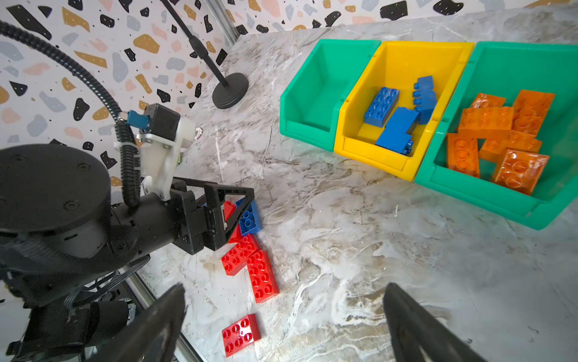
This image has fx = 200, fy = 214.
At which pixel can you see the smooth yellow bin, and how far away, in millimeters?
(369, 156), 297 mm

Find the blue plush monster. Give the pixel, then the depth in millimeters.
The camera can't see the blue plush monster from here.

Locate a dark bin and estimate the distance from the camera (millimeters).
I can't answer that: there isn't a dark bin in the photo.

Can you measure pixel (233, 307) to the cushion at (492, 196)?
This photo doesn't show any cushion.

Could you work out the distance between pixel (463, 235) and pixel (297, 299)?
228 mm

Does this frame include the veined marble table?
yep

